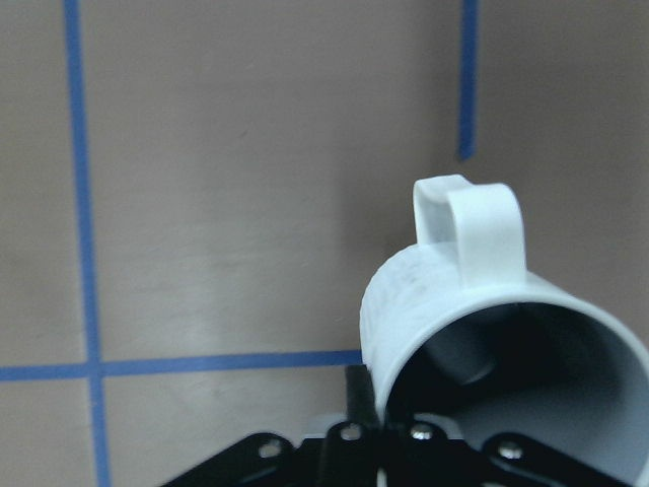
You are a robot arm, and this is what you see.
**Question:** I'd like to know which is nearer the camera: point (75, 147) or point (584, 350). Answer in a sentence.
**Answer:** Looking at point (75, 147) and point (584, 350), what sits nearer the lens is point (584, 350).

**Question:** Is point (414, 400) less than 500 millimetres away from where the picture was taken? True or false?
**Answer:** true

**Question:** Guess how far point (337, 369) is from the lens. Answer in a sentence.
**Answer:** From the viewpoint of this photo, point (337, 369) is 308 millimetres away.

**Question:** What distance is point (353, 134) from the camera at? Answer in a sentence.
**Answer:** The distance between the lens and point (353, 134) is 292 millimetres.

